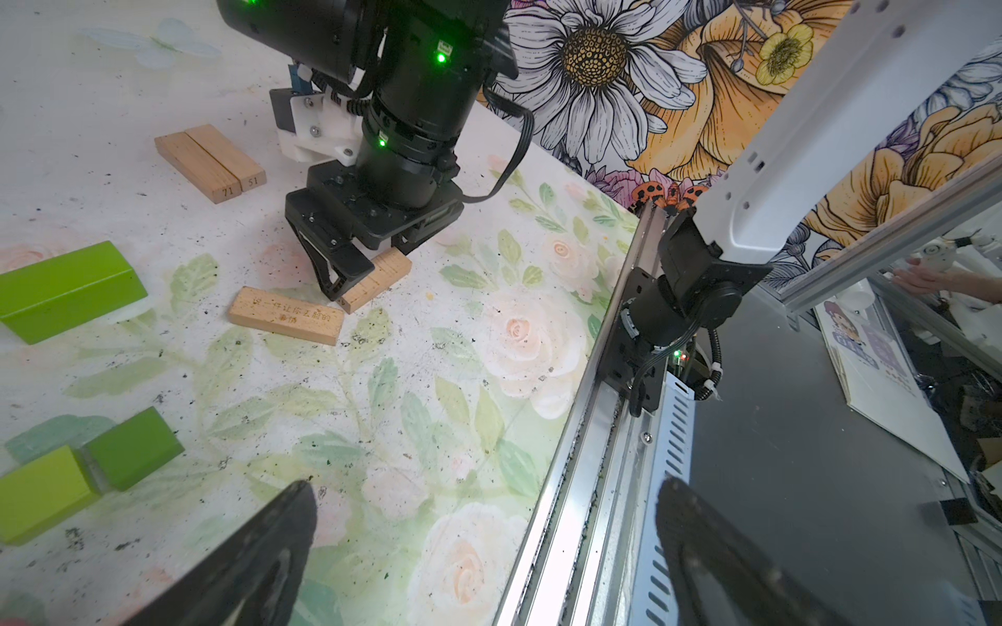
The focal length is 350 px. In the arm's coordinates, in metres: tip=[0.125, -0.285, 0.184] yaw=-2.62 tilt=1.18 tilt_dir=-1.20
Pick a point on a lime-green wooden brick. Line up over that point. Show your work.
Lime-green wooden brick: at (141, 444)
Spot straight below the gripper: (389, 567)
Gap right in the picture ~ -0.148 m
Gap up in the picture ~ 0.048 m
Picture right, in the arm's axes = (cos(yaw), sin(yaw)) = (cos(-2.62), sin(-2.62)) = (-0.867, -0.498)
Picture up, in the arm's axes = (-sin(yaw), cos(yaw)) = (0.498, -0.867)
Move = gap right * picture right + gap up * picture up = -0.148 * (-0.867, -0.498) + 0.048 * (0.498, -0.867) = (0.152, 0.032) m
New position = tip + move = (0.125, -0.285) + (0.152, 0.032) = (0.277, -0.253) m
Length of the move = sqrt(0.152**2 + 0.032**2) = 0.155 m
Lined up before the move (within 0.02 m)? 0.155 >= 0.02, so no
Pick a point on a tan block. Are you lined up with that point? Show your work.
Tan block: at (266, 311)
Spot straight below the gripper: (389, 567)
Gap right in the picture ~ -0.118 m
Gap up in the picture ~ 0.144 m
Picture right, in the arm's axes = (cos(yaw), sin(yaw)) = (cos(-2.62), sin(-2.62)) = (-0.867, -0.498)
Picture up, in the arm's axes = (-sin(yaw), cos(yaw)) = (0.498, -0.867)
Move = gap right * picture right + gap up * picture up = -0.118 * (-0.867, -0.498) + 0.144 * (0.498, -0.867) = (0.174, -0.066) m
New position = tip + move = (0.125, -0.285) + (0.174, -0.066) = (0.299, -0.351) m
Length of the move = sqrt(0.174**2 + (-0.066)**2) = 0.186 m
Lined up (within 0.02 m)? 0.186 >= 0.02, so no
